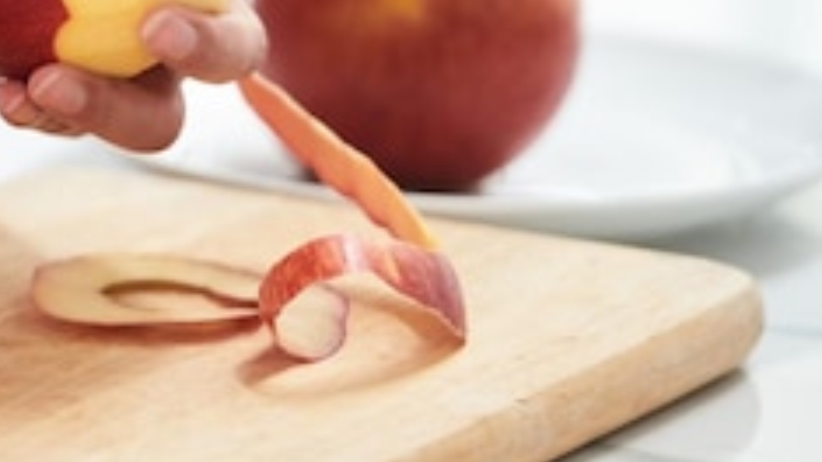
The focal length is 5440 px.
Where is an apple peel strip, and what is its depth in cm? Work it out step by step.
Position in the image: (288, 274)
Endpoints: (36, 302), (428, 229)
Size in pixels = √((428 - 36)² + (302 - 229)²) = 399 px
Real size ≈ 9.6 cm
Distance = focal length · real size / size in pixels = 5440 · 9.6 / 399 = 130.9 cm
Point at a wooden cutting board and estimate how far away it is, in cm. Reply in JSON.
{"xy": [120, 428], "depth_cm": 122.5}
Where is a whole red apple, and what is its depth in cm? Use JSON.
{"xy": [421, 19], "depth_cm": 144.3}
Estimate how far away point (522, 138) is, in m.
1.459
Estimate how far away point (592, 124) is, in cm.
152.9
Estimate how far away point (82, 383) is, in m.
1.258
